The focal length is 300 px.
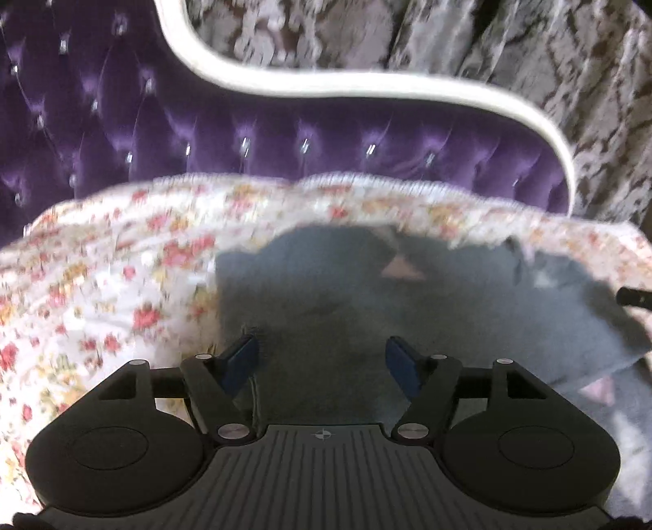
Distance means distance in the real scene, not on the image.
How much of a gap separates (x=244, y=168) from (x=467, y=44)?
406 mm

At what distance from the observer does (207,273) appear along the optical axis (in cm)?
22.9

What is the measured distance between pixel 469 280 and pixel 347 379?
155 millimetres

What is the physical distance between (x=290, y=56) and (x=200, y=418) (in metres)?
0.485

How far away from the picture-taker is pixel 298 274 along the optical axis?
0.216 metres

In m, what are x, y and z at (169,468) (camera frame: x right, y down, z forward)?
(-0.031, 0.040, 0.046)

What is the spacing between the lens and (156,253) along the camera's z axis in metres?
0.243

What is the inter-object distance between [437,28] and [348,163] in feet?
0.889

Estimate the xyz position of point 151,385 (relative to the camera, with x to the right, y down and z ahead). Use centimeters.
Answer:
(-5.1, 3.4, 7.6)

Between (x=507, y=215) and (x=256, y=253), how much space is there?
348 millimetres

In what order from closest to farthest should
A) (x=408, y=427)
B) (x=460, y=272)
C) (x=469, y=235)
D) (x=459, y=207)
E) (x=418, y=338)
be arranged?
(x=408, y=427) → (x=418, y=338) → (x=460, y=272) → (x=469, y=235) → (x=459, y=207)

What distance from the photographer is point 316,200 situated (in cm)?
33.6

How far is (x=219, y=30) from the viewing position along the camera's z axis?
0.335 meters

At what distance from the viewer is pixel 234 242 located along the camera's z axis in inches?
10.55

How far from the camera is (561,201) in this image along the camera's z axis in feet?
1.506

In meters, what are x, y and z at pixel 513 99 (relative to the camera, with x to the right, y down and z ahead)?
(0.331, -0.298, 0.385)

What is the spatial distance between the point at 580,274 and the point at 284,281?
0.333 metres

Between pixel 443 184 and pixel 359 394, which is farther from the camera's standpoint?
pixel 443 184

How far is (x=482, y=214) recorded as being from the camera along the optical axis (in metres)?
0.360

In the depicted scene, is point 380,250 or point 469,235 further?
point 469,235

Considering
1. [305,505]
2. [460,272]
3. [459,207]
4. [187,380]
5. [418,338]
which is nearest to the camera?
[305,505]

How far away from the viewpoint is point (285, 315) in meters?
0.185

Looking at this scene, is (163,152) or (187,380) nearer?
(187,380)
